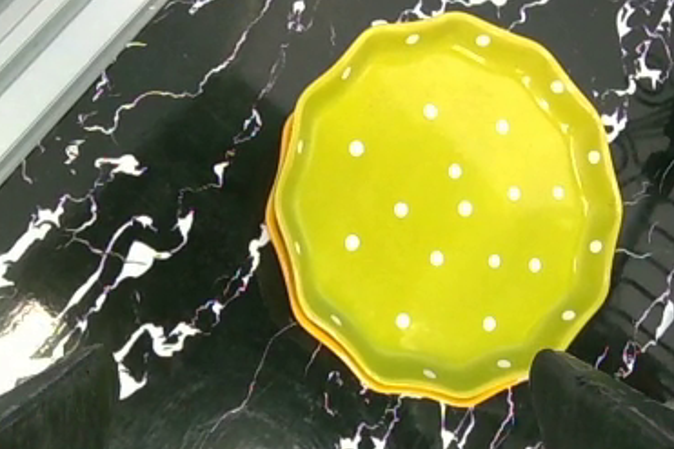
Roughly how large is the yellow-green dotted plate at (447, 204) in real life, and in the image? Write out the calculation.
Actual size ≈ 19.4 cm
Opposite edges: (409, 390), (484, 22)
Size in pixels = sqrt((484 - 409)^2 + (390 - 22)^2) = 376 px
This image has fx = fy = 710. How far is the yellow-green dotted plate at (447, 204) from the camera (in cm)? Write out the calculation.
Distance = focal length * actual size / size in pixels = 710 * 19.4 / 376 = 36.6 cm
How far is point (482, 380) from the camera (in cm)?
37.1
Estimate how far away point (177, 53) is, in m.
0.37
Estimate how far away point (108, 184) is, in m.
0.35
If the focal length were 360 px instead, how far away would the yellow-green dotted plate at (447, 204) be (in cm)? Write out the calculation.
Distance = focal length * actual size / size in pixels = 360 * 19.4 / 376 = 18.6 cm
